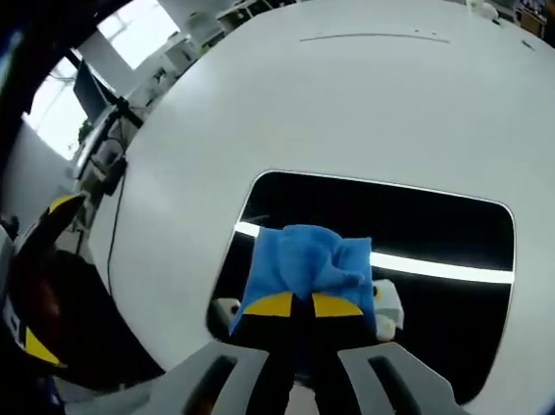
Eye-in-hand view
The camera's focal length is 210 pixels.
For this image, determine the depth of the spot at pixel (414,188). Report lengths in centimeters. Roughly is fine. 13
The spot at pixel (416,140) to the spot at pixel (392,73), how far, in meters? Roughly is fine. 0.12
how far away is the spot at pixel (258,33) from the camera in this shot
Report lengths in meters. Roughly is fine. 0.46
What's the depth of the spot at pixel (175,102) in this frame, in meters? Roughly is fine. 0.43
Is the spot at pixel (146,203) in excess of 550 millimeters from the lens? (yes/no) no
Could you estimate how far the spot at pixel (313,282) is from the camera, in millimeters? 101
